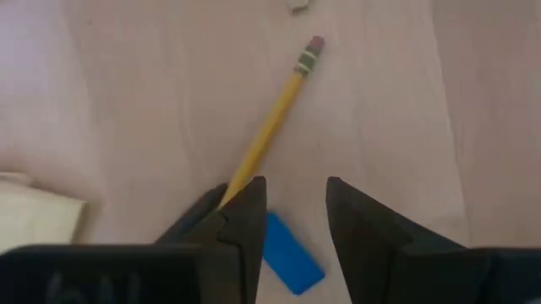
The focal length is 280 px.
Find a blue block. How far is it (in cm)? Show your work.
Location: (291, 263)
Edges: (269, 267), (299, 242)
Size in the image = sqrt((299 - 269)**2 + (267 - 242)**2) = 39 px
Physical size ~ 2.1 cm
Distance = focal length * physical size / size in the image = 280 * 2.1 / 39 = 15.1 cm
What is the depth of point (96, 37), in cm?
15.0
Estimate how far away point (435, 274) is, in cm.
4.7
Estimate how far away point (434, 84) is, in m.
0.142
